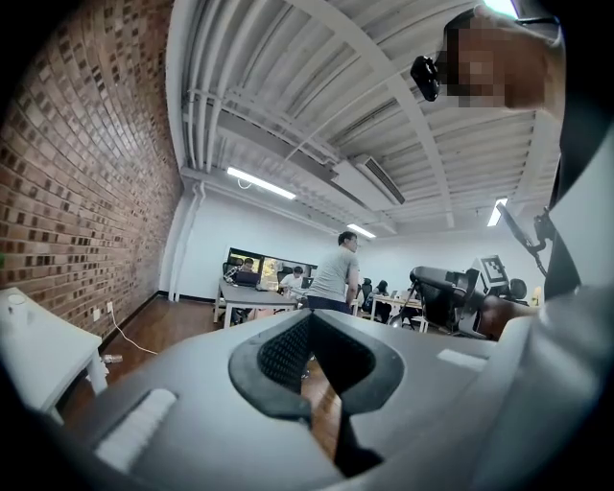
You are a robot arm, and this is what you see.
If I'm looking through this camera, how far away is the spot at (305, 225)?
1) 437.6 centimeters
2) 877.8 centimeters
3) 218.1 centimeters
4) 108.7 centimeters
1) 437.6 centimeters
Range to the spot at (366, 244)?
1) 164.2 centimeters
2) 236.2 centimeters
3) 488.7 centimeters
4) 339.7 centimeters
3) 488.7 centimeters
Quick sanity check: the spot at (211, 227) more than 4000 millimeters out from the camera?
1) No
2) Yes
1) No
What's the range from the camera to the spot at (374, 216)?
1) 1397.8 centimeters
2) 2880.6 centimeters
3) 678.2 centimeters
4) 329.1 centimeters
4) 329.1 centimeters
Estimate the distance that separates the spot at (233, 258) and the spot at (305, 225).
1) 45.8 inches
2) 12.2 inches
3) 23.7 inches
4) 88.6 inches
4) 88.6 inches
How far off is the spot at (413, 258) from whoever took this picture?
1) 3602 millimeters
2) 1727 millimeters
1) 3602 millimeters
